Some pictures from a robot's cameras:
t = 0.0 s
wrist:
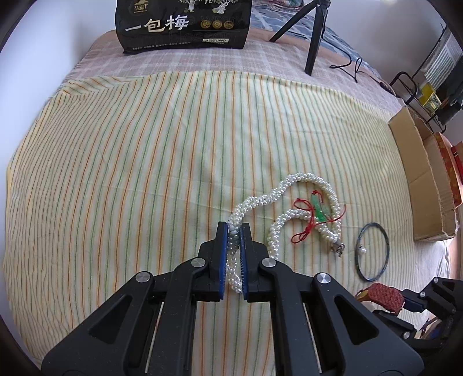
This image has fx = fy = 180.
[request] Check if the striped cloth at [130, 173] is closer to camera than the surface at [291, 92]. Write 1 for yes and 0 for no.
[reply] 1
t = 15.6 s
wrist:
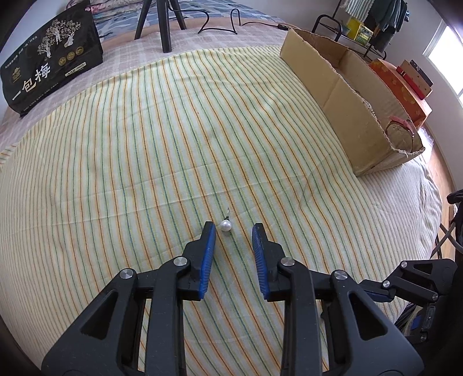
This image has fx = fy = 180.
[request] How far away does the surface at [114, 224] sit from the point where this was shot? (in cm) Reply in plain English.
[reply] The camera is 11.6 cm from the surface at [114, 224].
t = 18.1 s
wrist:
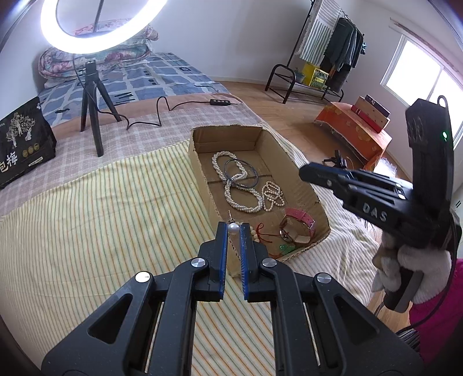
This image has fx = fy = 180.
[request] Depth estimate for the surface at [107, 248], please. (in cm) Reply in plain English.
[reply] Depth: 19.4 cm.
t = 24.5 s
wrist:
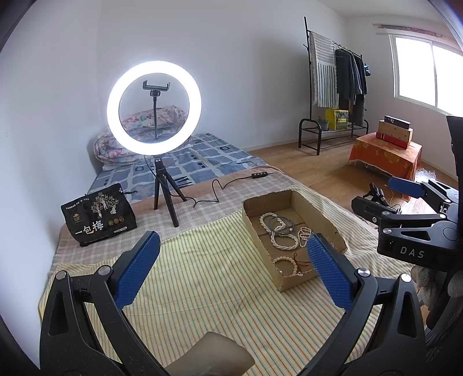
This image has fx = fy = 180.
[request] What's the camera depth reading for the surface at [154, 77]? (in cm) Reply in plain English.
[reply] The camera is 38.0 cm from the surface at [154, 77].
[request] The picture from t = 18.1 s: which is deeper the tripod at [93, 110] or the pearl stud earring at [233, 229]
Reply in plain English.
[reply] It would be the tripod.
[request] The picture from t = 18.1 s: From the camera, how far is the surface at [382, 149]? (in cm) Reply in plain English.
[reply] It's 108.2 cm away.
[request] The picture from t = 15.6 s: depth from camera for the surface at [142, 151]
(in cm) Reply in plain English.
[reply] Around 14.4 cm.
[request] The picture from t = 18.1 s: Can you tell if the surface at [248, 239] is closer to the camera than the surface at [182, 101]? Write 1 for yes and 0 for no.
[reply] 1
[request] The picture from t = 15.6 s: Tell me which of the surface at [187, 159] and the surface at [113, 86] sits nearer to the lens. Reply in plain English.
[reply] The surface at [187, 159] is the nearer one.
